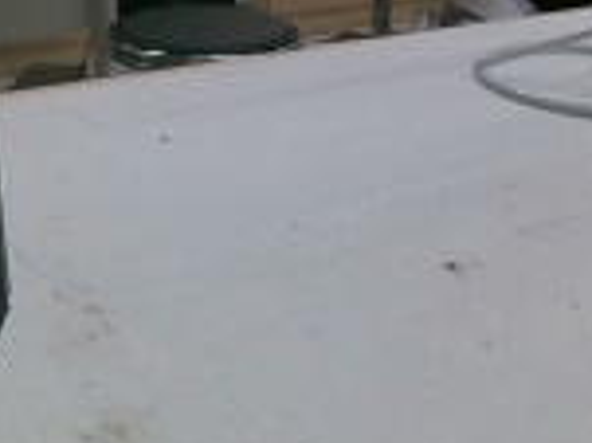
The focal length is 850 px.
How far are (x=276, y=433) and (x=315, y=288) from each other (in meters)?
0.076

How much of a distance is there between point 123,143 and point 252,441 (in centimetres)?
22.7

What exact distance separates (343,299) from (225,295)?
0.122 feet

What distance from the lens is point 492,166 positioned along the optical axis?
1.307ft

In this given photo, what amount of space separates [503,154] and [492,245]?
10.8 centimetres

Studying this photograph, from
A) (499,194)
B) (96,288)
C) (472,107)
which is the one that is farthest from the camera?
(472,107)

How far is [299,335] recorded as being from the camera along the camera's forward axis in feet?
0.832

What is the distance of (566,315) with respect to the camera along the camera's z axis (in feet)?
0.898

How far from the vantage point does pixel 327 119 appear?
1.469 ft

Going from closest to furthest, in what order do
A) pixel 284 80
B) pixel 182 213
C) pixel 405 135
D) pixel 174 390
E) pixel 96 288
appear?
pixel 174 390, pixel 96 288, pixel 182 213, pixel 405 135, pixel 284 80

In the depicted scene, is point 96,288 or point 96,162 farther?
point 96,162

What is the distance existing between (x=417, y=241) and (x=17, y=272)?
0.142m

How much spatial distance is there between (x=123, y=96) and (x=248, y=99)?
7.1cm

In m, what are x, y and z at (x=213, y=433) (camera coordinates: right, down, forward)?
(-0.020, 0.050, 0.210)

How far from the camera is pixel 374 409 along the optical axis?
0.732 ft

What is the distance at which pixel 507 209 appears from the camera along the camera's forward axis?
351mm

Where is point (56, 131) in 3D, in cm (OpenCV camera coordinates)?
(-11.8, -4.4, 41.0)

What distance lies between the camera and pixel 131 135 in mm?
412

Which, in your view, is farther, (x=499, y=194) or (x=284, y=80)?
(x=284, y=80)

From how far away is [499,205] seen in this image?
1.169 ft

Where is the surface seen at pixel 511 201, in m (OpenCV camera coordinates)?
(0.089, -0.009, 0.360)

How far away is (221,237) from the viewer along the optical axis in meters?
0.312

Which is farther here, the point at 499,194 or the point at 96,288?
the point at 499,194
